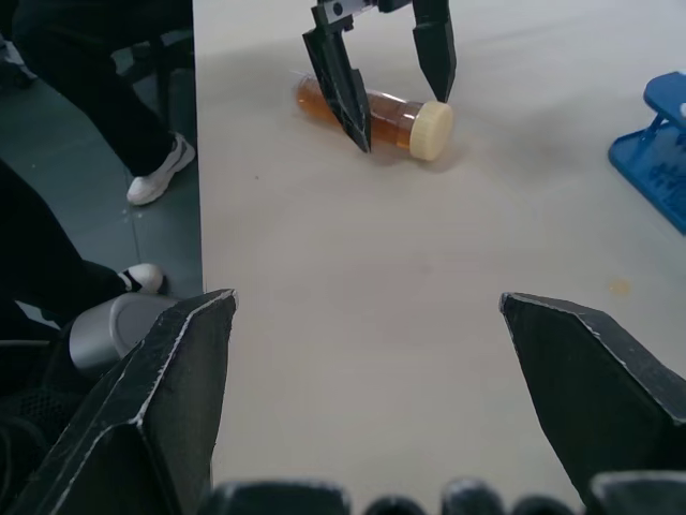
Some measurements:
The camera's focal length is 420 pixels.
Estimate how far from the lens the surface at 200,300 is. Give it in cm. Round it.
Estimated at 9 cm.
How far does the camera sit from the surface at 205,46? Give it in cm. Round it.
It's 35 cm away.
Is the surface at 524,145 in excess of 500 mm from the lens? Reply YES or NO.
NO.
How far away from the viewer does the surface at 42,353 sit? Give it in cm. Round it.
About 39 cm.
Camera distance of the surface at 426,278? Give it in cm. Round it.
That's 21 cm.
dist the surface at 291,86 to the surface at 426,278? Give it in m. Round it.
That's roughly 0.19 m.
